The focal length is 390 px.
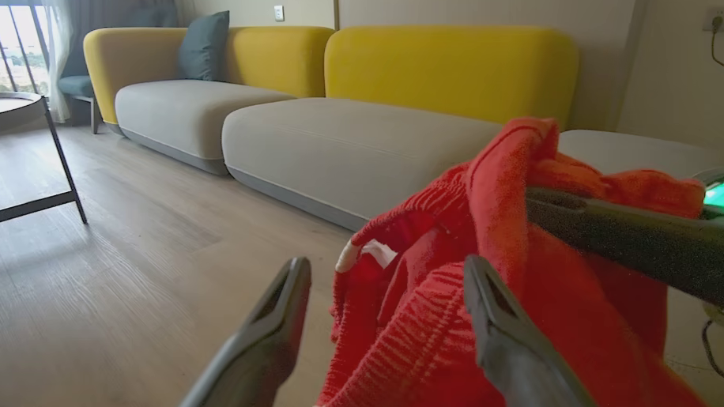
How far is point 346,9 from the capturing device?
2071 mm

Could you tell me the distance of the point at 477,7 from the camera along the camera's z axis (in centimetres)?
160.1

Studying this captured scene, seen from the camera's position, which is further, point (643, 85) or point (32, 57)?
point (32, 57)

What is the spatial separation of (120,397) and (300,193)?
0.778 meters

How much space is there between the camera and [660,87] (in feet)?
4.562

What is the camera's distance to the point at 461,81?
1407 mm

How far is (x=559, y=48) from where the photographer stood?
4.088 ft

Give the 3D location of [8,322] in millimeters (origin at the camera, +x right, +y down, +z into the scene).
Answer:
(-858, 289, 970)

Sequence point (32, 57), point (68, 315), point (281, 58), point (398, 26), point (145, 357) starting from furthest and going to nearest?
point (32, 57), point (281, 58), point (398, 26), point (68, 315), point (145, 357)

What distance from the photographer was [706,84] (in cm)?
129.1

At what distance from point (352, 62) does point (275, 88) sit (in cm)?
55.2

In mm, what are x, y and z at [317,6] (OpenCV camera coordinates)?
(-243, -1083, 2185)

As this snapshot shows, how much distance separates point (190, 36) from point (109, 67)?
18.75 inches

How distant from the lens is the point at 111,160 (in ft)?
6.844

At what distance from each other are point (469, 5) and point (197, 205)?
138.4cm

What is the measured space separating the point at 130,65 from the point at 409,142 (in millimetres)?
2061

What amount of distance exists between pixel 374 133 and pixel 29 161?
195.3 centimetres

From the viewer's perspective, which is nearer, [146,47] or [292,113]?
[292,113]

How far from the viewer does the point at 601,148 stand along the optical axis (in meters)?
0.964

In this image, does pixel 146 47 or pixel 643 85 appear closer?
pixel 643 85

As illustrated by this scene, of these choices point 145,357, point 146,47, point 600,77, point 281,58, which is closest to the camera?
point 145,357

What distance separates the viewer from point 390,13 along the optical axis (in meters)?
1.902

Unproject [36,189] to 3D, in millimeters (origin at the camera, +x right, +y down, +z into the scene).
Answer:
(-1390, -60, 1743)
